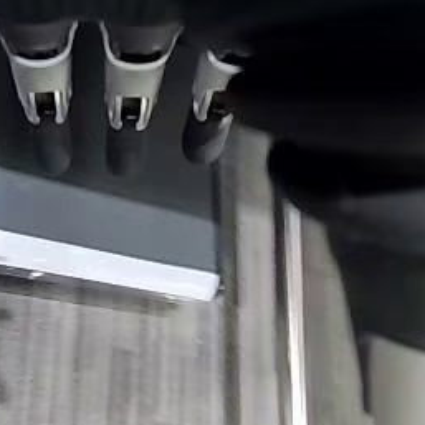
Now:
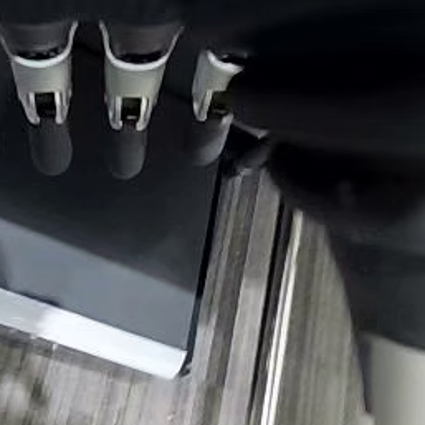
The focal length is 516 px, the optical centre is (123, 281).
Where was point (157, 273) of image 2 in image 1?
[175, 206]
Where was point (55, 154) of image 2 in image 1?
on the gripper
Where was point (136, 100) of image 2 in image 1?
on the gripper
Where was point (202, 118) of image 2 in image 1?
on the gripper
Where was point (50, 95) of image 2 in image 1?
on the gripper
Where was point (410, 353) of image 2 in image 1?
on the gripper
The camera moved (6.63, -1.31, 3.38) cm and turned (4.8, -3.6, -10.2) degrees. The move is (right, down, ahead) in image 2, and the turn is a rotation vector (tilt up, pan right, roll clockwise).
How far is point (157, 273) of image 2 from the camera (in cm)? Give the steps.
Match in image 1: (175, 206)
Lens distortion: small
Corrected for the turn = (175, 206) rotated by (-4.8, 3.6, 10.2) degrees = (216, 262)
Disparity in x = 216 - 157 = 59 px
Pixels from centre = 216 - 123 = 93 px
Depth = (focal length · move right - pixels from centre · move ahead) / disparity = (516 · 6.63 - 93 · 3.38) / 59 = (3421.08 - 314.34) / 59 = 3106.74 / 59 = 52.7 cm
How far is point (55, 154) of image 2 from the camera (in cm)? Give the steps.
Match in image 1: it moves with the camera, so can't triangulate
Depth by eye ≈ 21.1 cm
